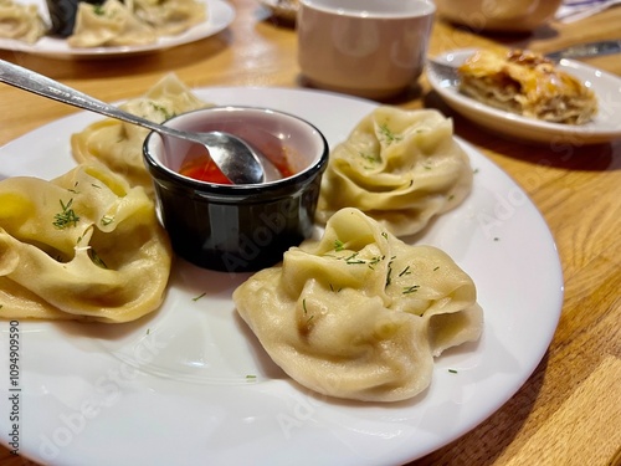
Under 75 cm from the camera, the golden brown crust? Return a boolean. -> True
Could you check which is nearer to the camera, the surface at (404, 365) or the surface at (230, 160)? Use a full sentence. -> Of the surface at (404, 365) and the surface at (230, 160), the camera is closer to the surface at (404, 365).
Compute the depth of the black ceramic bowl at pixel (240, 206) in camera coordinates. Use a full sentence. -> The camera sees the black ceramic bowl at pixel (240, 206) at a depth of 33.0 cm.
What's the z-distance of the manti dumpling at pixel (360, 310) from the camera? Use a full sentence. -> Looking through the camera, the manti dumpling at pixel (360, 310) is about 29.6 cm away.
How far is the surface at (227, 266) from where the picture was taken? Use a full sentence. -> The surface at (227, 266) is at a depth of 34.7 cm.
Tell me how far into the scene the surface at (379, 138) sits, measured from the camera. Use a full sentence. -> The surface at (379, 138) sits 39.7 cm from the camera.
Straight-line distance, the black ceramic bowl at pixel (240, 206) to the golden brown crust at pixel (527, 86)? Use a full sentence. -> The distance separating the black ceramic bowl at pixel (240, 206) and the golden brown crust at pixel (527, 86) is roughly 20.8 cm.
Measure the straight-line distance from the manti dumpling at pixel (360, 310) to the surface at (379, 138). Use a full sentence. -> The manti dumpling at pixel (360, 310) and the surface at (379, 138) sit about 12.4 cm from each other.
